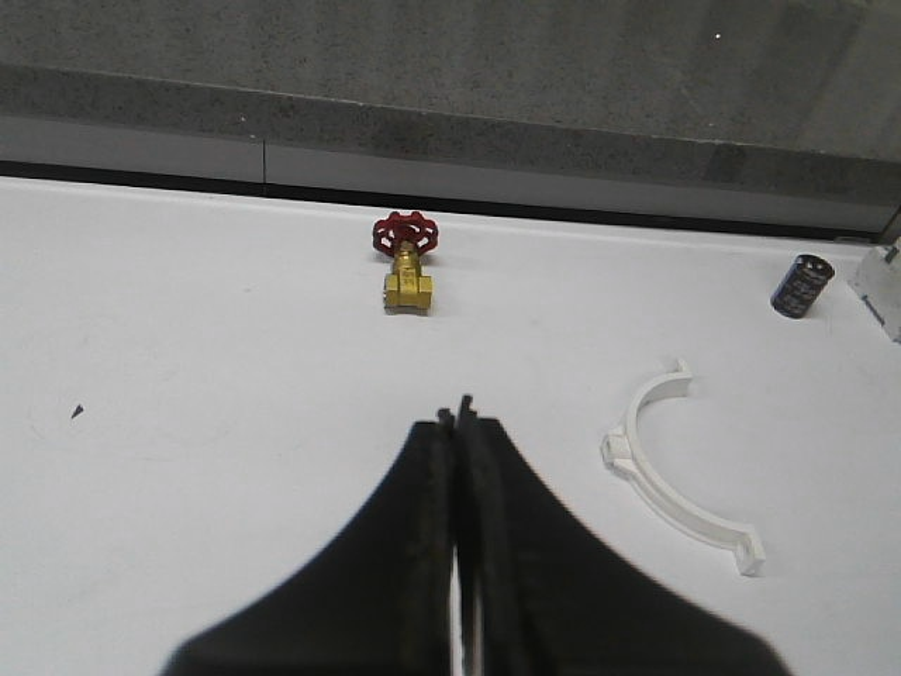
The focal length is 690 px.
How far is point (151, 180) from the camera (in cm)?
57.7
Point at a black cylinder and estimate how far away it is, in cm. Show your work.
Pixel: (808, 273)
Edges: (783, 313), (820, 258)
Apparent size = √((820 - 783)² + (313 - 258)²) = 66 px
Physical size ≈ 5.2 cm
Distance from the camera = focal length × physical size / apparent size = 690 × 5.2 / 66 = 54.4 cm
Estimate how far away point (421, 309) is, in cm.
51.8
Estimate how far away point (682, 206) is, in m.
0.643
